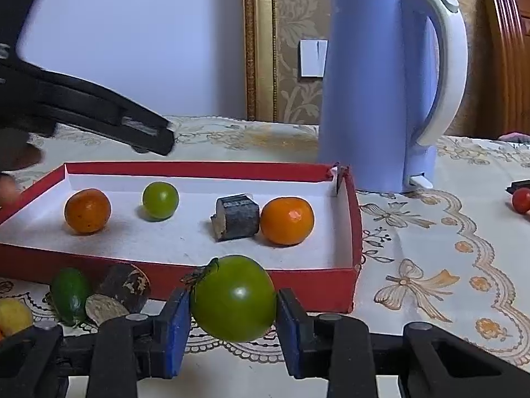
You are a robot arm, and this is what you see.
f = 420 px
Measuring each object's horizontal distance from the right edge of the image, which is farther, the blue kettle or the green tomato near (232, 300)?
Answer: the green tomato
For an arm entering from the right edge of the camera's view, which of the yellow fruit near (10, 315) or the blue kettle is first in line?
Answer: the blue kettle
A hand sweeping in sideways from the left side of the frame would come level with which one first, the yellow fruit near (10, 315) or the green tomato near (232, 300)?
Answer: the yellow fruit
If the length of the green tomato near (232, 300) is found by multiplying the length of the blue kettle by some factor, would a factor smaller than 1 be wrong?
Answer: no
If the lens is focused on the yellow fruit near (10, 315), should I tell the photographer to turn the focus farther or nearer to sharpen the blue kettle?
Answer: farther
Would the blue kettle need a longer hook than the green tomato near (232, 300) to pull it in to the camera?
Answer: yes
